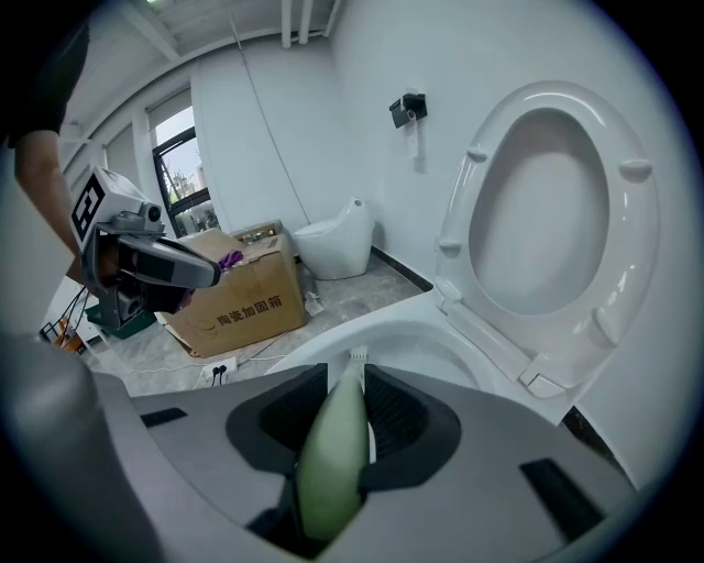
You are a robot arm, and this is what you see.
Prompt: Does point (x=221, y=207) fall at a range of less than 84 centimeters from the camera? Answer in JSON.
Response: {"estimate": false}

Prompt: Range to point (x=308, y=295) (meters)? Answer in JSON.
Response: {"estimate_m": 1.222}

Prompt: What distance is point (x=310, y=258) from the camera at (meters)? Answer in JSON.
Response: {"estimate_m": 1.337}

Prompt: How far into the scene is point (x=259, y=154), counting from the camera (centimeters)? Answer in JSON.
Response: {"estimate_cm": 130.2}

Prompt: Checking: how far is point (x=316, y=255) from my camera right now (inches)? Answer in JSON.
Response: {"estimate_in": 50.9}

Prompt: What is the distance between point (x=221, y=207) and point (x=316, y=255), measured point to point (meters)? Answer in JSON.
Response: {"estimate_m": 1.245}

